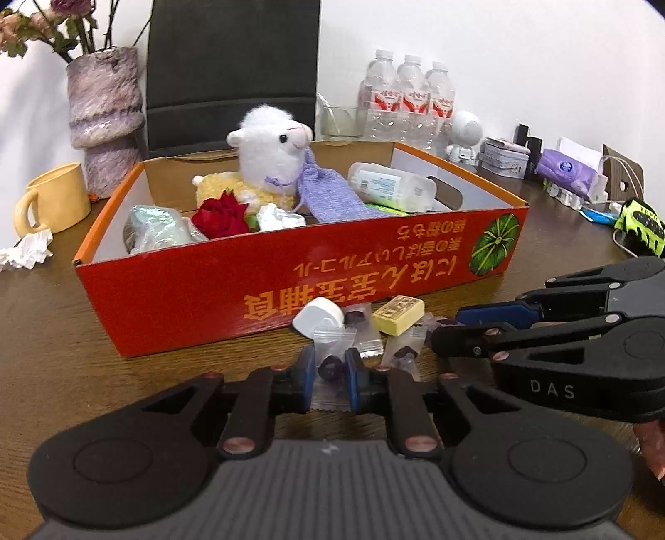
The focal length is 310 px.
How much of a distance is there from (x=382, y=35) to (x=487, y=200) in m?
0.436

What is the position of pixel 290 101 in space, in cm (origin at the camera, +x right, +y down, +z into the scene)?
(-5.9, -25.9, 39.7)

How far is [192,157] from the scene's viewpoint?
0.304m

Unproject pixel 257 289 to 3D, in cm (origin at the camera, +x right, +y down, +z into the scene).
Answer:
(-4.0, 0.6, 16.6)

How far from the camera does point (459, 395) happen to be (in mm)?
79

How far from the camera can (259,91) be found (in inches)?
14.90

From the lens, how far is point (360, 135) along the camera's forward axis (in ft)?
1.689

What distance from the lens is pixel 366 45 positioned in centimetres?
46.3

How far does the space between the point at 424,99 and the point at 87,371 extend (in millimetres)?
633

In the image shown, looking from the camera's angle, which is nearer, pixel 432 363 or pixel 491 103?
pixel 432 363

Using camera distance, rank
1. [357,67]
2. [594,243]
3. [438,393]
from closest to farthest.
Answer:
[438,393]
[594,243]
[357,67]

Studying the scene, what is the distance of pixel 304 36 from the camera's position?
34.2 centimetres

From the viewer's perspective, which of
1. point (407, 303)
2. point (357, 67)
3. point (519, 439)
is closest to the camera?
point (519, 439)

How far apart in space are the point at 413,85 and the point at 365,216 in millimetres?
440

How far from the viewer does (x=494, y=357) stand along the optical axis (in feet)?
0.382

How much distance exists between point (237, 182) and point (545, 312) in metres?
0.257

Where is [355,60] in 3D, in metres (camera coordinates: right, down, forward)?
(0.047, -0.412, 0.479)

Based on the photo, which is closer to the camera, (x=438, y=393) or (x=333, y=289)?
(x=438, y=393)

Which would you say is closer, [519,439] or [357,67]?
[519,439]

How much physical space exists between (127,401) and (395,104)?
57.8cm

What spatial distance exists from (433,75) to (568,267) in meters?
0.455

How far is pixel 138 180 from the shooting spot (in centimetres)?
25.6

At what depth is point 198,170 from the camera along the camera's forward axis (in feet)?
1.038
